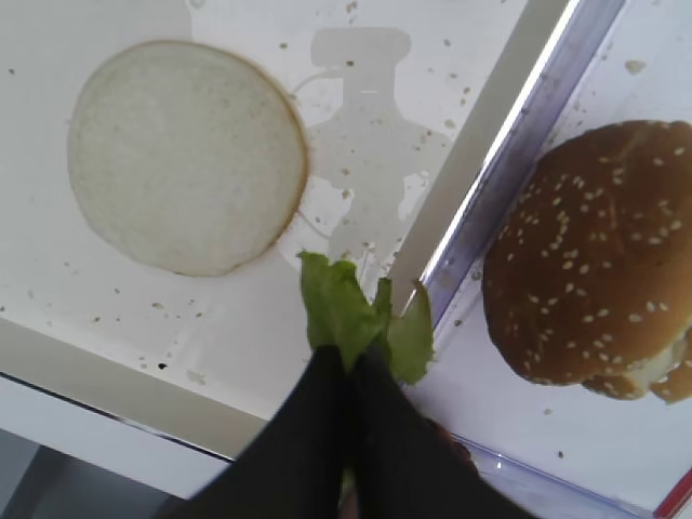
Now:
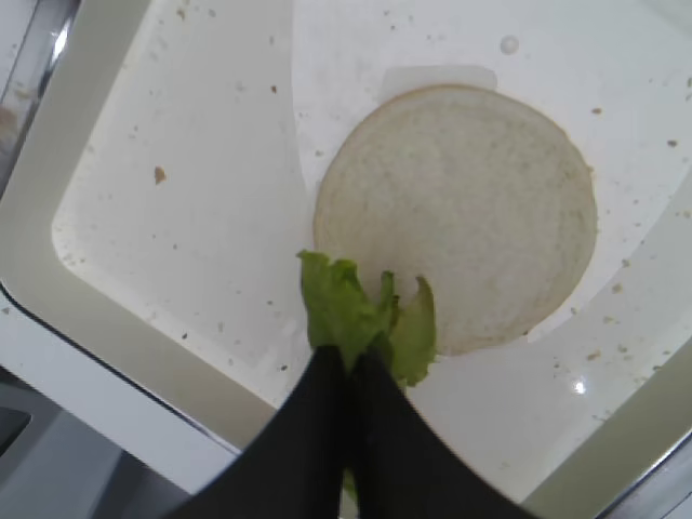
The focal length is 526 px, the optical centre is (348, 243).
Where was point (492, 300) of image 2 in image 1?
[236, 221]
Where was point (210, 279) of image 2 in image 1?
[7, 253]
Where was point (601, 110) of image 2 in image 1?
[287, 45]
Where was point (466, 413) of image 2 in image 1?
[259, 326]
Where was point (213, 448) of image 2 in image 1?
[58, 405]
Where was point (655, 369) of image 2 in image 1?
[395, 255]
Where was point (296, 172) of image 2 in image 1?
[52, 142]
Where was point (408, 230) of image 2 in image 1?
[150, 175]
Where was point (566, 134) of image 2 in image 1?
[258, 69]
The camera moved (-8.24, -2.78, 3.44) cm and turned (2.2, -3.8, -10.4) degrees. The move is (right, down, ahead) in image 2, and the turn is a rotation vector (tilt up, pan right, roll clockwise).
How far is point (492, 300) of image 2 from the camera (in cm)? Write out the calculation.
In image 1: (236, 221)
Lens distortion: small
Without the rotation = (236, 221) rotated by (-2.2, 3.8, 10.4) degrees = (276, 225)
Disparity in x = 276 − 492 = -216 px
Pixels from centre = 276 − 348 = -72 px
Depth = (focal length × move right − pixels from centre × move ahead) / disparity = (526 × (-8.24) − (-72) × 3.44) / (-216) = (-4334.24 − (-247.68)) / (-216) = -4086.56 / (-216) = 18.9 cm
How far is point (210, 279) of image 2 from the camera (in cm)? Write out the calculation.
In image 1: (7, 253)
Lens distortion: small
Without the rotation = (7, 253) rotated by (-2.2, 3.8, 10.4) degrees = (56, 216)
Disparity in x = 56 − 210 = -154 px
Pixels from centre = 56 − 348 = -292 px
Depth = (focal length × move right − pixels from centre × move ahead) / disparity = (526 × (-8.24) − (-292) × 3.44) / (-154) = (-4334.24 − (-1004.48)) / (-154) = -3329.76 / (-154) = 21.6 cm
